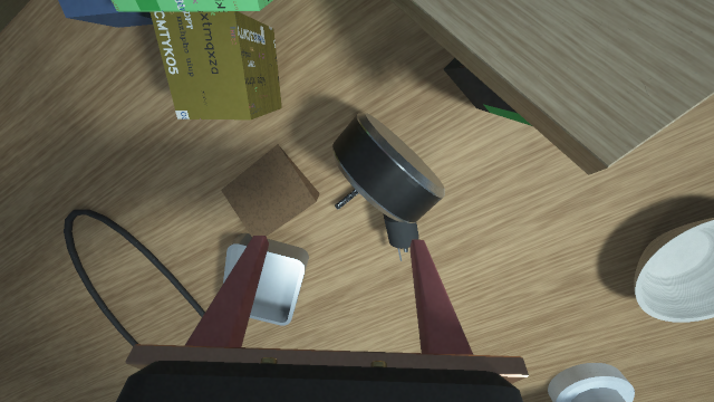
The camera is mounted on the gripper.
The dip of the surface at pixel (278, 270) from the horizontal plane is 0 degrees.
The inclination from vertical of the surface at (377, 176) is 74 degrees.
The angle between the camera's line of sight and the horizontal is 65 degrees.
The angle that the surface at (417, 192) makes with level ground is 19 degrees.
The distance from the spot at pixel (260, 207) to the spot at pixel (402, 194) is 0.149 m.
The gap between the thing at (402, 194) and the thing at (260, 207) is 0.049 m.
